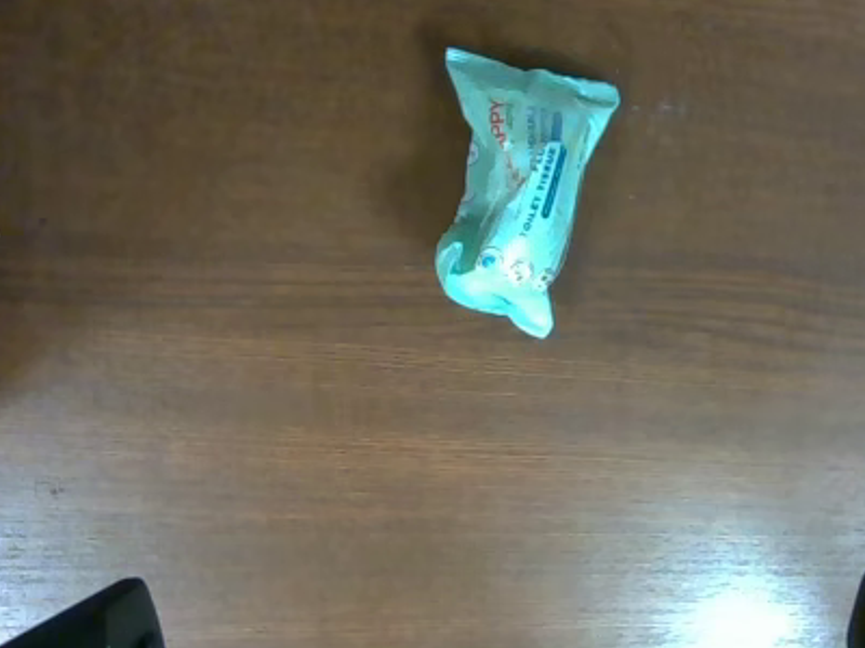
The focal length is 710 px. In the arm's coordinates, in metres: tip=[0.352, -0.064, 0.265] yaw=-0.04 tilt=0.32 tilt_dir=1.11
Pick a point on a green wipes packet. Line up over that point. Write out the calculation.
Green wipes packet: at (539, 113)
Spot straight below the gripper: (436, 346)
Error right in the image ~ 0.045 m
Error up in the image ~ 0.110 m
Image right, in the arm's axes = (cos(yaw), sin(yaw)) = (cos(-0.04), sin(-0.04)) = (0.999, -0.040)
Image up, in the arm's axes = (-sin(yaw), cos(yaw)) = (0.040, 0.999)
Move = error right * image right + error up * image up = 0.045 * (0.999, -0.040) + 0.110 * (0.040, 0.999) = (0.049, 0.108) m
Target = tip + move = (0.352, -0.064) + (0.049, 0.108) = (0.401, 0.044) m
Length of the move = sqrt(0.049**2 + 0.108**2) = 0.119 m
Lined up before moving (within 0.02 m)? 0.119 >= 0.02, so no
